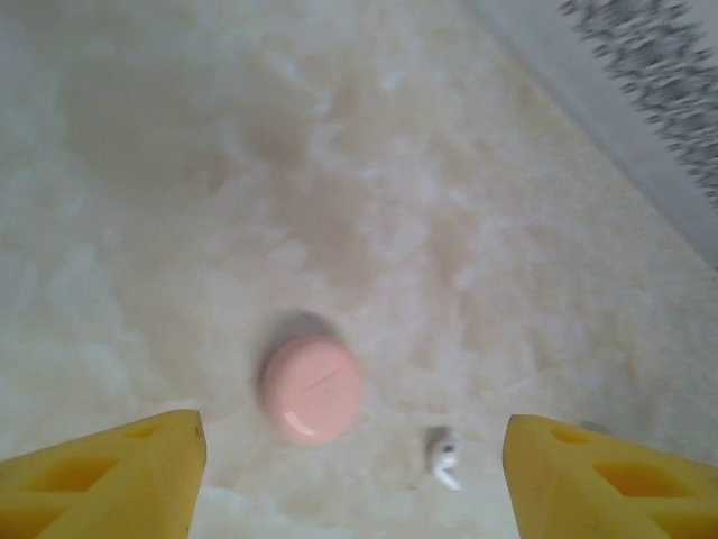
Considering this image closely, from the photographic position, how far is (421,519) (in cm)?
24.7

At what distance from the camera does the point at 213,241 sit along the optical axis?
0.198 meters

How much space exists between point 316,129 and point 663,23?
0.340 m

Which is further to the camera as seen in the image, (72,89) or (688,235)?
(688,235)

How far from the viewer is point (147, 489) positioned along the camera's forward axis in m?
0.068

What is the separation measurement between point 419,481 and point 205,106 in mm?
228

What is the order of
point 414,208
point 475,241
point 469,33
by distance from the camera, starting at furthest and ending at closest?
1. point 469,33
2. point 475,241
3. point 414,208

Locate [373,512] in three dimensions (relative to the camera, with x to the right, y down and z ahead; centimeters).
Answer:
(1.1, 12.4, 22.8)

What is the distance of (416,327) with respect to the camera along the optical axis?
0.267 m

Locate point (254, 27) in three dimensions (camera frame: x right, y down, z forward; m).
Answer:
(-0.051, -0.127, 0.227)

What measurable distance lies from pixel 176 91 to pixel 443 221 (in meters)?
0.178

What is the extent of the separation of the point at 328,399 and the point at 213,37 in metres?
0.181

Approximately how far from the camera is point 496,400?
30.3 centimetres

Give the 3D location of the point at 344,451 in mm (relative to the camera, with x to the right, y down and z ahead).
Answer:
(-3, 91, 224)

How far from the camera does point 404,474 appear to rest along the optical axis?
0.245 metres

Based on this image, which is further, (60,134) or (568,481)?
(60,134)

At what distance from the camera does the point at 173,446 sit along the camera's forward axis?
0.252ft

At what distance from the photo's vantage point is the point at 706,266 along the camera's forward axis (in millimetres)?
640

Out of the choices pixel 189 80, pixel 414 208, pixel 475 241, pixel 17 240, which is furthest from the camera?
pixel 475 241

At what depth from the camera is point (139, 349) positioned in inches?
6.82

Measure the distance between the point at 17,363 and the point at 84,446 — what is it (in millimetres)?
106

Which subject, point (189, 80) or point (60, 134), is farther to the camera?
point (189, 80)

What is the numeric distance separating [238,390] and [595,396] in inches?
13.04
